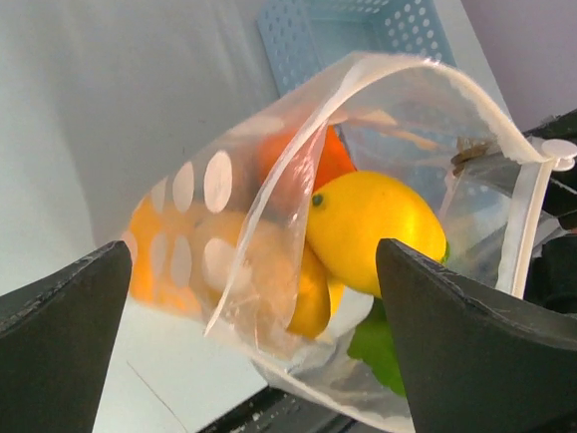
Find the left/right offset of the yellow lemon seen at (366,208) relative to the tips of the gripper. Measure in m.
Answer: right 0.055 m
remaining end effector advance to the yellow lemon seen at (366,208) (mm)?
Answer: 48 mm
